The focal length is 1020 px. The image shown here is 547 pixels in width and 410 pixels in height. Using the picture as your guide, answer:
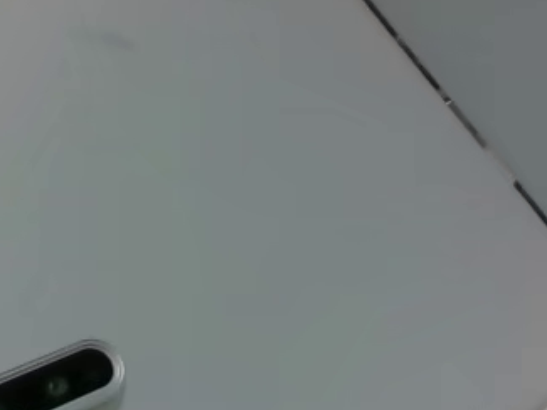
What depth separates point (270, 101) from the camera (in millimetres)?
771

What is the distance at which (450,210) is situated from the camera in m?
0.800

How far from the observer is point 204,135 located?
0.759 meters

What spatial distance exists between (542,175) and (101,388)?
500 millimetres

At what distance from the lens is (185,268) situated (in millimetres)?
752

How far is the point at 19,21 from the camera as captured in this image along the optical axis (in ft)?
2.397

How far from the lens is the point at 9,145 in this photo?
72.5 cm

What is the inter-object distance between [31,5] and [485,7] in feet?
1.028

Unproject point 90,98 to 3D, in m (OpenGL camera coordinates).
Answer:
(-0.133, 0.078, -0.740)

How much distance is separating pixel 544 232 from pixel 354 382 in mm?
188

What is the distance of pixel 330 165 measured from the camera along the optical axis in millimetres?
780

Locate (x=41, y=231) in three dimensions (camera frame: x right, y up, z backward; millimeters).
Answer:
(-168, -18, -729)

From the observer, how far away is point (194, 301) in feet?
2.469

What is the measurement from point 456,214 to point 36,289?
1.068 feet

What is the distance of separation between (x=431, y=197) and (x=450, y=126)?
56mm

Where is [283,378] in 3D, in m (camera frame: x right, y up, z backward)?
(0.008, -0.132, -0.766)

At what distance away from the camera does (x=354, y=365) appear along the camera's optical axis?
778 mm

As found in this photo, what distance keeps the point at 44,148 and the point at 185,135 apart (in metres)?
0.104
